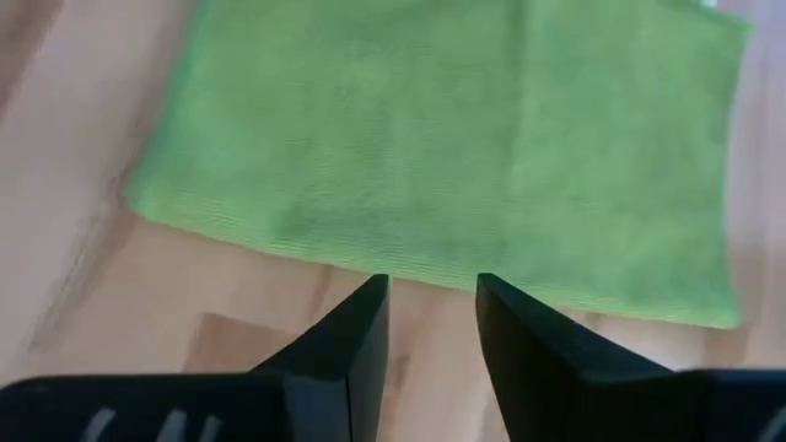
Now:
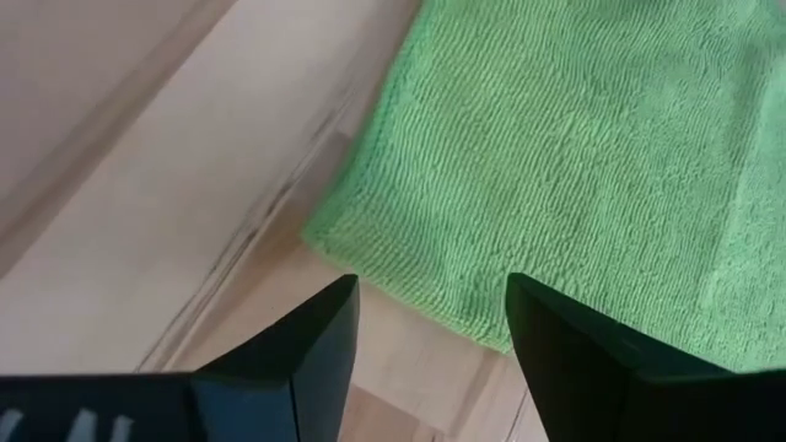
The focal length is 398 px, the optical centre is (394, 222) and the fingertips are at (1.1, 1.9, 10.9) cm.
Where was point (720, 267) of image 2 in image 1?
[523, 160]
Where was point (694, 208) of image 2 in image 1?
[487, 117]
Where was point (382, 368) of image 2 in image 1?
[232, 297]
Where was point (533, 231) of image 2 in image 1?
[337, 166]
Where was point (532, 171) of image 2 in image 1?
[324, 119]
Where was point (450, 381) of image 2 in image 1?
[295, 293]
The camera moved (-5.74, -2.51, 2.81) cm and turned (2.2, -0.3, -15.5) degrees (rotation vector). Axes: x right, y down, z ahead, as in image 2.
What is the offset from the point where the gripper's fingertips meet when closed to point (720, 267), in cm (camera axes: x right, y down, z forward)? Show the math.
In image 1: (523, 160)
Lens distortion: small
Corrected for the turn = (523, 160) rotated by (-2.2, 0.3, 15.5) degrees = (535, 212)
Disparity in x = 535 − 720 = -185 px
Pixels from centre = 535 − 394 = 141 px
Depth = (focal length × move right − pixels from centre × move ahead) ÷ disparity = (398 × (-5.74) − 141 × 2.81) ÷ (-185) = (-2284.52 − 396.21) ÷ (-185) = -2680.73 ÷ (-185) = 14.5 cm
Right of the camera = (x − centre x) × depth ÷ focal length = (720 − 394) × 14.5 ÷ 398 = 11.9 cm
Down from the camera = (y − centre y) × depth ÷ focal length = (267 − 222) × 14.5 ÷ 398 = 1.6 cm
From the fingertips = (right, down, depth) − fingertips = (11.9, 1.6, 14.5) − (1.1, 1.9, 10.9) = (10.8, -0.3, 3.6) cm
Between the fingers? no
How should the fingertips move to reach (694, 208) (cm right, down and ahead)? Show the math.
In image 1: (487, 117)
Lens distortion: small
Corrected for the turn = (487, 117) rotated by (-2.2, 0.3, 15.5) degrees = (511, 162)
Disparity in x = 511 − 694 = -183 px
Pixels from centre = 511 − 394 = 117 px
Depth = (focal length × move right − pixels from centre × move ahead) ÷ disparity = (398 × (-5.74) − 117 × 2.81) ÷ (-183) = (-2284.52 − 328.77) ÷ (-183) = -2613.29 ÷ (-183) = 14.3 cm
Right of the camera = (x − centre x) × depth ÷ focal length = (694 − 394) × 14.3 ÷ 398 = 10.8 cm
Down from the camera = (y − centre y) × depth ÷ focal length = (208 − 222) × 14.3 ÷ 398 = -0.5 cm
From the fingertips = (right, down, depth) − fingertips = (10.8, -0.5, 14.3) − (1.1, 1.9, 10.9) = (9.7, -2.4, 3.4) cm
Between the fingers? no
